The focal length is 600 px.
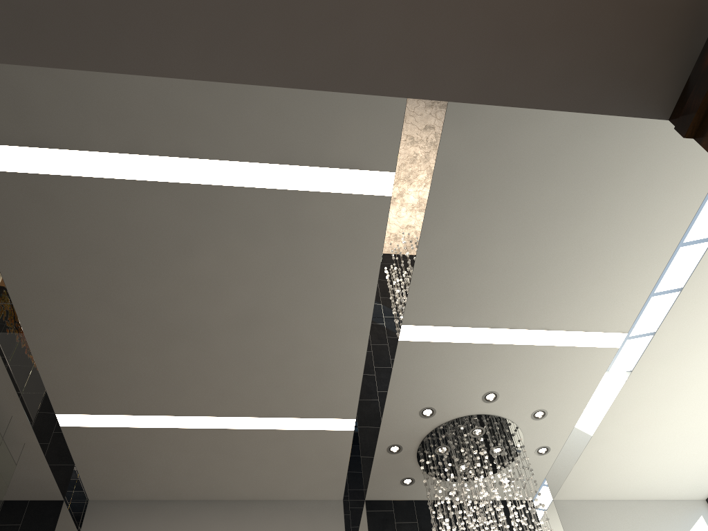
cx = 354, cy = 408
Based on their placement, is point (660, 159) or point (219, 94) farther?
point (660, 159)

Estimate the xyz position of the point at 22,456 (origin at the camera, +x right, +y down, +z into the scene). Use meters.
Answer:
(-3.78, 0.55, 6.79)

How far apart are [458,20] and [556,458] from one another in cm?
697

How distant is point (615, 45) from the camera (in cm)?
119

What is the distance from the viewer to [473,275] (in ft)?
17.7

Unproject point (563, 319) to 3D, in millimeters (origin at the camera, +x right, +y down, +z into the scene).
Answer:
(2057, -879, 5845)

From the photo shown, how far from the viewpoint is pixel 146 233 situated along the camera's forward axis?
4853mm

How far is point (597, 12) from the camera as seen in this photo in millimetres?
1145

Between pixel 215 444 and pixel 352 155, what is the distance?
12.1ft

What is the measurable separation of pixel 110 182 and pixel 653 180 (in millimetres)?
4283

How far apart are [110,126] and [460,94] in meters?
3.81

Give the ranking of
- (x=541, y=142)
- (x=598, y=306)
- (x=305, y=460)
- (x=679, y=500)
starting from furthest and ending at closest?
(x=679, y=500), (x=305, y=460), (x=598, y=306), (x=541, y=142)

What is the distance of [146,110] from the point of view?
4158 millimetres

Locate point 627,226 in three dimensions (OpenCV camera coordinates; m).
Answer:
(2.35, -1.57, 5.12)

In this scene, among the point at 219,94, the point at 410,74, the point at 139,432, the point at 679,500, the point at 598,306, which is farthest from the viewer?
the point at 679,500

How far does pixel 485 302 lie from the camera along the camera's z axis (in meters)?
5.62

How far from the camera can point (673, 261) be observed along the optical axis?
5.42 m

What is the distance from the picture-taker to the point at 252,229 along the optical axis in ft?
16.0

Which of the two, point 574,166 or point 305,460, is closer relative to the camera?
point 574,166

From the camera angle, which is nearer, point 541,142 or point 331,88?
point 331,88

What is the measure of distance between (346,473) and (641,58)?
6.47 meters

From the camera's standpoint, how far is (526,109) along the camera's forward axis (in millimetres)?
4340

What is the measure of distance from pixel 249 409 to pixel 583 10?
5.62 metres
